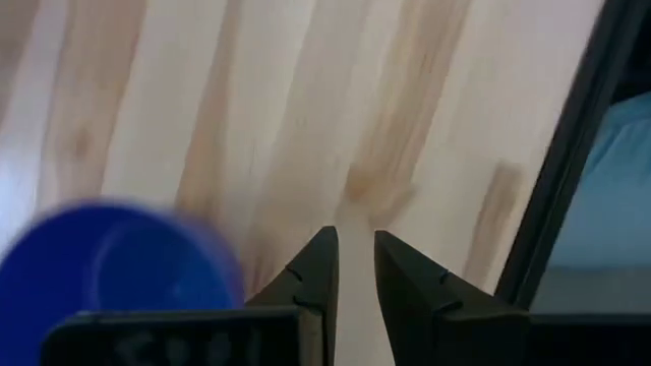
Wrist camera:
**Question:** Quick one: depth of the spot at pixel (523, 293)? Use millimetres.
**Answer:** about 178mm

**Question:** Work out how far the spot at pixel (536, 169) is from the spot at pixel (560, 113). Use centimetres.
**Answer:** about 3cm

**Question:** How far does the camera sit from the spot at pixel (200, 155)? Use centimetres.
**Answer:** about 18cm

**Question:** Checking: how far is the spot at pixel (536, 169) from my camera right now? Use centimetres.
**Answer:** about 17cm

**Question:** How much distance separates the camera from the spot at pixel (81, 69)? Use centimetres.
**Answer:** about 18cm

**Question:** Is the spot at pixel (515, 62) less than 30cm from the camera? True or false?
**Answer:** true

